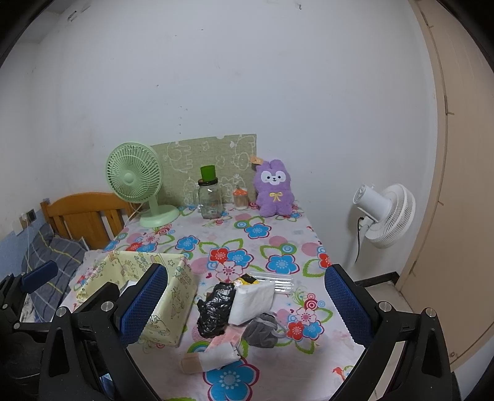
Query: How much is the width of the purple plush bunny (centimetres)?
Result: 12.3 cm
Query: Camera distance of the grey drawstring pouch (centimetres)?
Result: 25.8 cm
Query: Camera-to-purple plush bunny range (centimetres)?
Result: 67.6 cm
